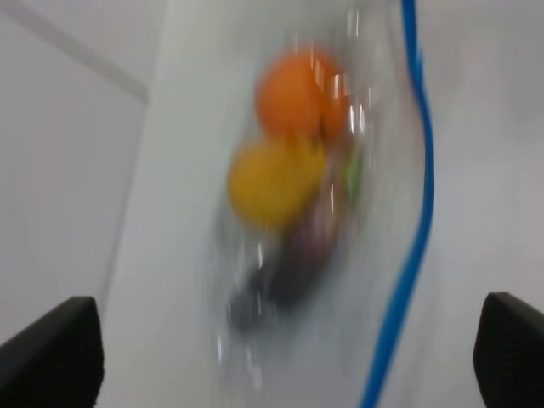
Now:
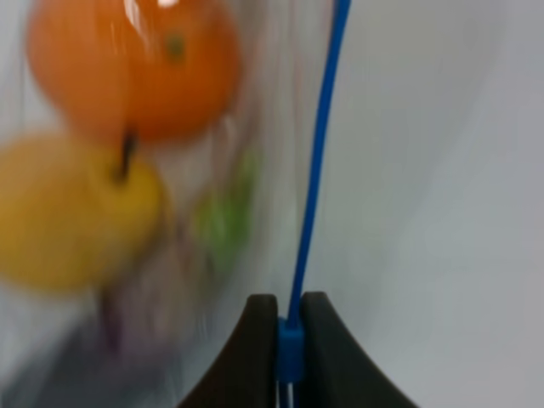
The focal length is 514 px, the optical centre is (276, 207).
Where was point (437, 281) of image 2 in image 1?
[452, 222]
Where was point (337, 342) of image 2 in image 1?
on the gripper
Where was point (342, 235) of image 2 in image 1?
[406, 210]
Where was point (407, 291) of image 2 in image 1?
[439, 228]
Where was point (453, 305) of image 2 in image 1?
[460, 230]
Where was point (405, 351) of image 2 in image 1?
[440, 253]
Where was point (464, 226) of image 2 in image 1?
[461, 197]
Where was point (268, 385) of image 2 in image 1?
on the gripper
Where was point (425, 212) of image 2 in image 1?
[444, 194]
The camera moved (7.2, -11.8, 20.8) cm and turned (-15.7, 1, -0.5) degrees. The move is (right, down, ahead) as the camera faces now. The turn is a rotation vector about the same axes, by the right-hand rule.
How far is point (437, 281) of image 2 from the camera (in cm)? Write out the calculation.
Match in image 1: (452, 222)
Lens distortion: small
With the camera's turn undone = (452, 222) rotated by (15.7, -1, 0.5) degrees = (448, 80)
Parallax in y = 80 - 281 = -201 px
Pixels from centre = 80 - 207 = -127 px
Depth = (focal length * move down - pixels from centre * move ahead) / parallax = (514 * (-11.8) - (-127) * 20.8) / (-201) = (-6065.2 - (-2641.6)) / (-201) = -3423.6 / (-201) = 17.0 cm
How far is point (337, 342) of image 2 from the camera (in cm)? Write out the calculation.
Match in image 1: it moves with the camera, so can't triangulate
Estimated depth: about 9.6 cm
